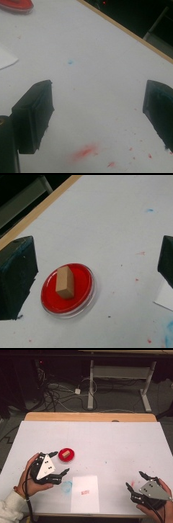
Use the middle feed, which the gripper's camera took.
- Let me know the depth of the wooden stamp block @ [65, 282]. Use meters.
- 0.200 meters, roughly.
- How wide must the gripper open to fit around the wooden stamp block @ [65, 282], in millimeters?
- About 23 millimeters across.
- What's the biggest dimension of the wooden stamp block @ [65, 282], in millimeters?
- Estimated 40 millimeters.
